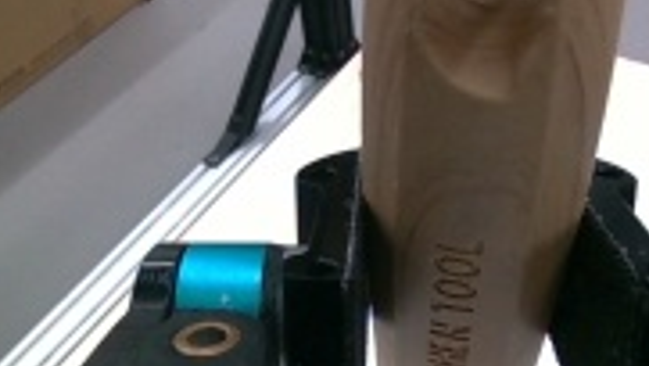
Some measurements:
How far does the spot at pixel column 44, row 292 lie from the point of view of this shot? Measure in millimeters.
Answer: 1314 mm.
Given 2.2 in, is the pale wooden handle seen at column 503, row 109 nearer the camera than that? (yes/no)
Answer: No.
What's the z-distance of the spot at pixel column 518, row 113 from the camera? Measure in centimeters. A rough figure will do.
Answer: 8 cm.
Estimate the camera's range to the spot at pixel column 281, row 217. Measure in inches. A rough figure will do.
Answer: 22 in.
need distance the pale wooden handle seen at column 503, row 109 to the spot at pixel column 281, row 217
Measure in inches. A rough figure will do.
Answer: 19 in.
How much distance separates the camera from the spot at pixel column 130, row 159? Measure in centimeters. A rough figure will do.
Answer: 152 cm.
